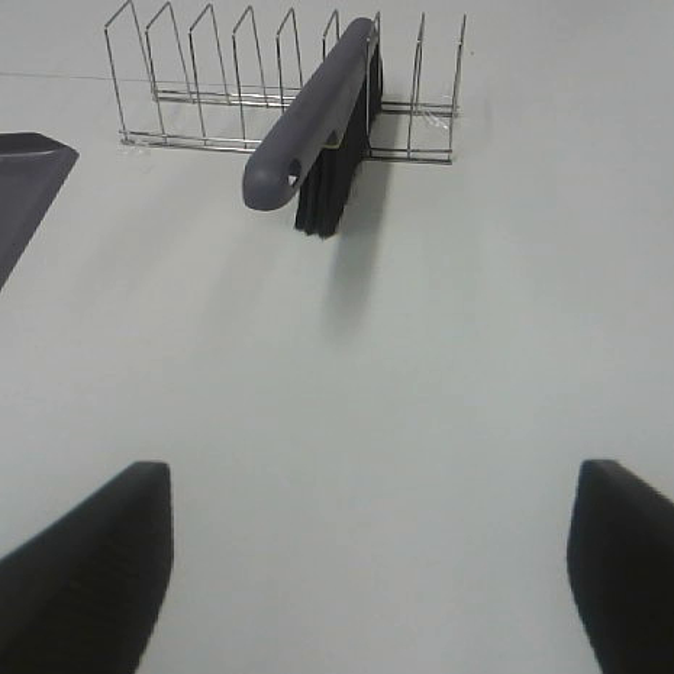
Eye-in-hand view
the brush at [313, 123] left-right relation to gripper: left
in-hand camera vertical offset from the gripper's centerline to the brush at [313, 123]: up: 2.6 centimeters
